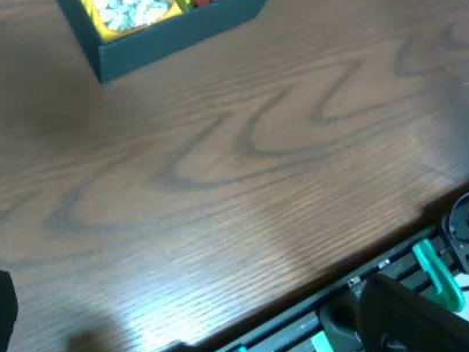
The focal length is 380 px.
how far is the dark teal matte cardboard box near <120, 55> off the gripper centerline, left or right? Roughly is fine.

6 cm to the left

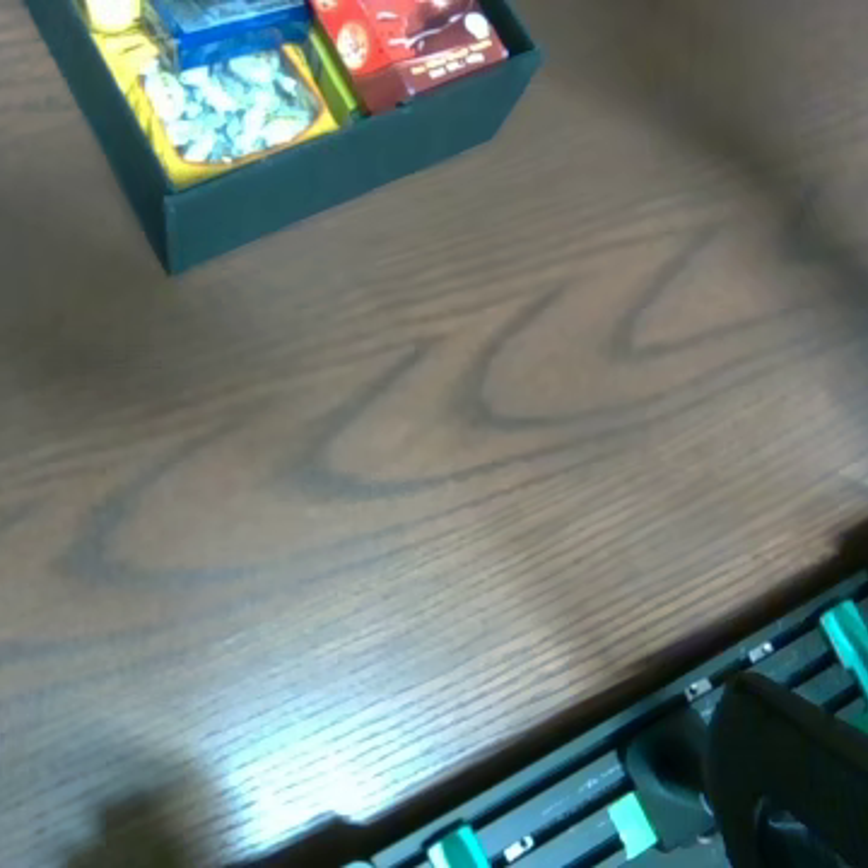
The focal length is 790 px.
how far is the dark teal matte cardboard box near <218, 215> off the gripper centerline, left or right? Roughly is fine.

6 cm to the left

